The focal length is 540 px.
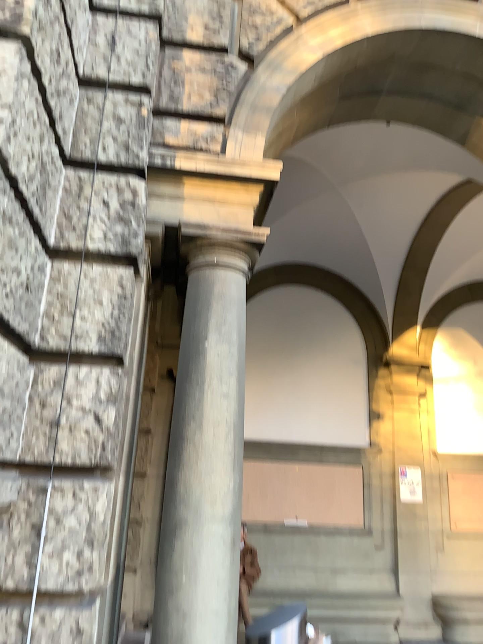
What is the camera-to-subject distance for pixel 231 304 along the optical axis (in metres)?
2.94

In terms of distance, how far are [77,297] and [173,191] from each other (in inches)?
34.9

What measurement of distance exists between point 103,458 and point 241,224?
1.49 meters

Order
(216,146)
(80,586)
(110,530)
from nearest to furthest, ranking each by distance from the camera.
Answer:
(80,586) → (110,530) → (216,146)

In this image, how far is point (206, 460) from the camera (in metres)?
2.67

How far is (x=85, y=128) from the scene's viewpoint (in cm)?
285

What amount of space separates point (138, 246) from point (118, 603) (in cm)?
227

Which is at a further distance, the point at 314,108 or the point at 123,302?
the point at 314,108

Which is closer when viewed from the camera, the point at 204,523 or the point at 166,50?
the point at 204,523

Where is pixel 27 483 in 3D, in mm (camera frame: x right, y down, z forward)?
(-894, 705, 2250)

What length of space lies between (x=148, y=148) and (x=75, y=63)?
0.62 m

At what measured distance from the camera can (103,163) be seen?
2787mm

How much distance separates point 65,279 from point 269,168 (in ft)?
4.32

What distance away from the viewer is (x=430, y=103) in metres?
4.43

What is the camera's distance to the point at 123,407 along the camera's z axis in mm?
2551

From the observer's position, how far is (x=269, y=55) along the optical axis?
11.2ft

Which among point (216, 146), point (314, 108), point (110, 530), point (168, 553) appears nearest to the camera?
point (110, 530)

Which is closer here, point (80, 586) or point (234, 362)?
point (80, 586)

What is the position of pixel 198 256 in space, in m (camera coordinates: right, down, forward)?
(-0.23, -0.33, 3.00)

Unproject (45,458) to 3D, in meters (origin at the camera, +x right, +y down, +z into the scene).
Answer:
(-0.85, 0.62, 2.32)

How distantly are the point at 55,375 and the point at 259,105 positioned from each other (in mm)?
2041

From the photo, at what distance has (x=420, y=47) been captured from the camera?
3.80 metres

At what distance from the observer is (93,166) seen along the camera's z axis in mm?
2754
